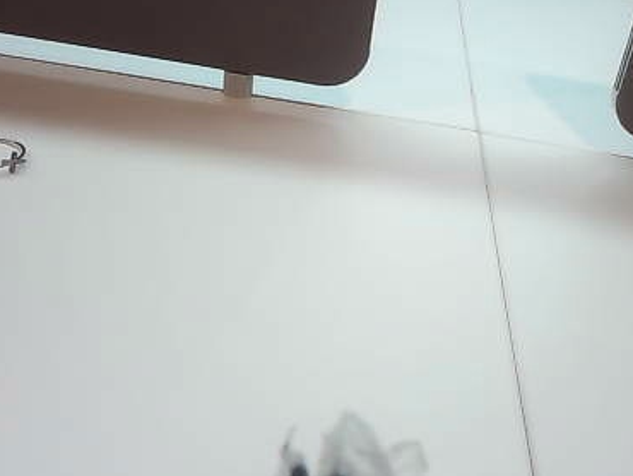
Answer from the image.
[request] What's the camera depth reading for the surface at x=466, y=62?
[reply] 78.9 centimeters
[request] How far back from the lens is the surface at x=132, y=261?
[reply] 42.6 centimeters
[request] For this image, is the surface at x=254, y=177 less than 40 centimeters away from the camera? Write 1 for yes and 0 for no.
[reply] 0
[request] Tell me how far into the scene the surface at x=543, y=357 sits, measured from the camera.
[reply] 38.7 centimeters
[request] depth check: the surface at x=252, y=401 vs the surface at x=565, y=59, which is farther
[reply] The surface at x=565, y=59
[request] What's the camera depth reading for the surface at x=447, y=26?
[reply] 90.1 centimeters
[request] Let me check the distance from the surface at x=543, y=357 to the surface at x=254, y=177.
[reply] 22.8 centimeters
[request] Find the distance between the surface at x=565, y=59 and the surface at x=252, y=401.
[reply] 64.8 centimeters
